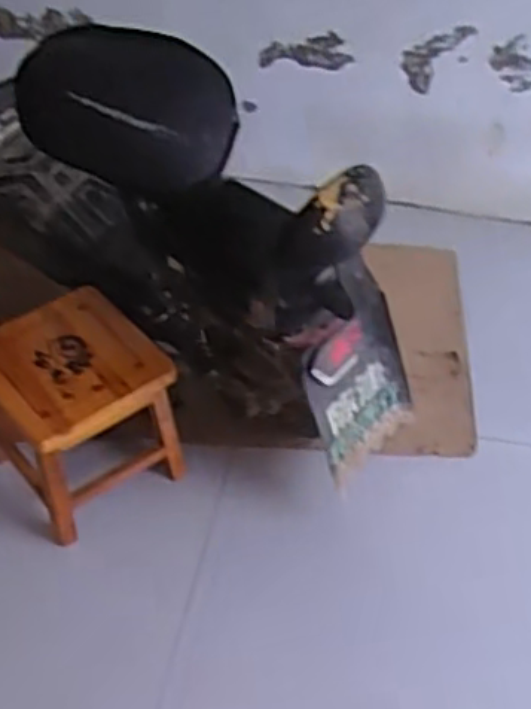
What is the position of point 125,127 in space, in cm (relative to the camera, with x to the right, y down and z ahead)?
(-18.4, -29.8, 123.5)

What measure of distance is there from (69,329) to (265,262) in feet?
1.392

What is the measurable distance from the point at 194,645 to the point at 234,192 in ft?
3.058

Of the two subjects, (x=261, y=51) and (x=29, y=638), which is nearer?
(x=29, y=638)

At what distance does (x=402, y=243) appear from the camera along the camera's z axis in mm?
2116

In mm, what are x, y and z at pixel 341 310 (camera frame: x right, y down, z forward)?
(108, -60, 1257)

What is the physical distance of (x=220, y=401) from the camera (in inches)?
63.01

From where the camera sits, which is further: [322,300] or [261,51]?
[261,51]

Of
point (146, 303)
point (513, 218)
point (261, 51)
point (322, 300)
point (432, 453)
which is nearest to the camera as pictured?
point (322, 300)

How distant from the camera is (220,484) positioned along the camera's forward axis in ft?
5.790

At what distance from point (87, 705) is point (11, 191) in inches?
39.37

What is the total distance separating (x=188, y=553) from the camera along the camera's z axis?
1773mm

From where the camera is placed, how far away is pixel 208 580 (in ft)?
5.759

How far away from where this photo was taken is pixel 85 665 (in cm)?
173.6

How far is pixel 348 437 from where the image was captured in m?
1.485

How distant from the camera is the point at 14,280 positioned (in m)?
1.759

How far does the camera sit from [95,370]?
144.3 centimetres

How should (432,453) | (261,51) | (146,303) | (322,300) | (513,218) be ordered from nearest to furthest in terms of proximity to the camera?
(322,300) → (146,303) → (432,453) → (261,51) → (513,218)

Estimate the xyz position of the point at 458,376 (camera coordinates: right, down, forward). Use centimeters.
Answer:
(40.0, 4.5, 181.5)

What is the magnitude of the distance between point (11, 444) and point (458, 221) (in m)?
1.182

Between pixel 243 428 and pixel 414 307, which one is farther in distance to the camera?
pixel 414 307

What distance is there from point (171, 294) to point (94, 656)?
754 millimetres

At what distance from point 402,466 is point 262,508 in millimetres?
297
